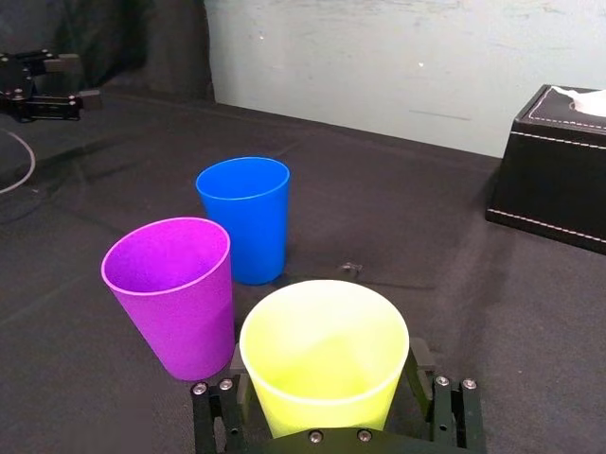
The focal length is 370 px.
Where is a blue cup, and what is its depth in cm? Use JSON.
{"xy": [253, 222], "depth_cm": 24.3}
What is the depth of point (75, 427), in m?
0.201
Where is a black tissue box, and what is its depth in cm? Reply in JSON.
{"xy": [550, 188], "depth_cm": 29.9}
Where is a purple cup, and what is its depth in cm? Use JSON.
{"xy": [167, 271], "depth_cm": 22.7}
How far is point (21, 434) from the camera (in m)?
0.199
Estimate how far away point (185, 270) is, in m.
0.232
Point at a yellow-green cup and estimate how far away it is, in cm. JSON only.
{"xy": [325, 342], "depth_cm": 17.7}
